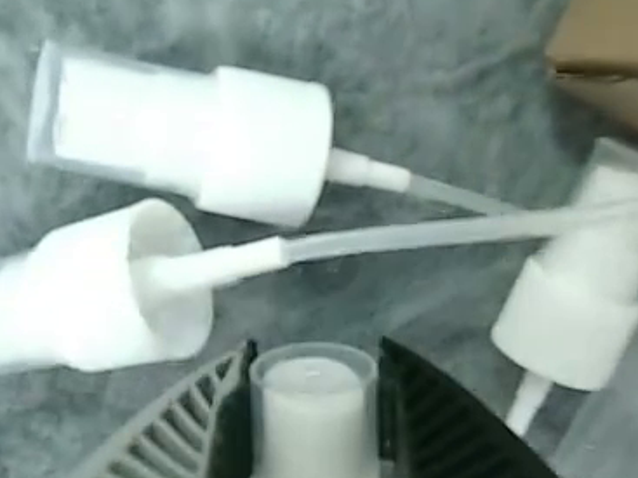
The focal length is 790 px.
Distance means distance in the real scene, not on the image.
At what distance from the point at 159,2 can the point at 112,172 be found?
0.03 m

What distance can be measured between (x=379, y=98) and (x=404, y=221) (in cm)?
2.2

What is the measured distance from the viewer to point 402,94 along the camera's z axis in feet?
0.42

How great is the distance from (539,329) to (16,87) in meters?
0.09

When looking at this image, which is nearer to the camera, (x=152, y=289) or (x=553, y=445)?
(x=152, y=289)

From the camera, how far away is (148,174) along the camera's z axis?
11.0cm

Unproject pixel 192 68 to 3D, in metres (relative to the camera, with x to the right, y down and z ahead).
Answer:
(-0.019, -0.026, 0.123)

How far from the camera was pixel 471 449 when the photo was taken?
0.10m

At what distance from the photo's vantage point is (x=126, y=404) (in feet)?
0.43

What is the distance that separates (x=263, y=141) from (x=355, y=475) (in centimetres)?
4.9

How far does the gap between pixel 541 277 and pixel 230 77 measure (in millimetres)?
58

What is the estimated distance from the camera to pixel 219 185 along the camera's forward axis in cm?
11.0

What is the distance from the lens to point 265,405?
116 mm

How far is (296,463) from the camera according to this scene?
0.374 ft

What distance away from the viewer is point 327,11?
0.409ft

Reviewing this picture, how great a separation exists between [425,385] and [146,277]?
0.145 feet

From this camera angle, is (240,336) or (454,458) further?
(240,336)

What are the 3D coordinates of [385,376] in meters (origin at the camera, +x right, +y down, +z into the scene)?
(0.011, 0.022, 0.125)

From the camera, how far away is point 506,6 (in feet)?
0.42

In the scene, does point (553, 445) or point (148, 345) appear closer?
point (148, 345)

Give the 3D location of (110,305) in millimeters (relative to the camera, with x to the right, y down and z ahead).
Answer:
(-27, 9, 103)
